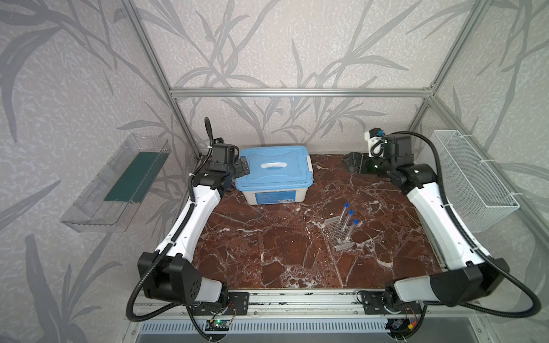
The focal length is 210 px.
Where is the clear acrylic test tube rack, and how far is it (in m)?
(342, 240), 0.899 m
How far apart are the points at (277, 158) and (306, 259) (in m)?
0.455
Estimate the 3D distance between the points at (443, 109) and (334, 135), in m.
0.501
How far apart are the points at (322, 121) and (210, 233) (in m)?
0.779
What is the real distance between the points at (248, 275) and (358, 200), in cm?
60.9
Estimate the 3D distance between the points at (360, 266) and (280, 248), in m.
0.334
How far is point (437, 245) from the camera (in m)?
0.941
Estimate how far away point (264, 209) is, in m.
1.005
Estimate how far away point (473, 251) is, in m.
0.411
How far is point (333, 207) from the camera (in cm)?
101.8
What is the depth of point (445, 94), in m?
0.920
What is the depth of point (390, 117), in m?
1.100
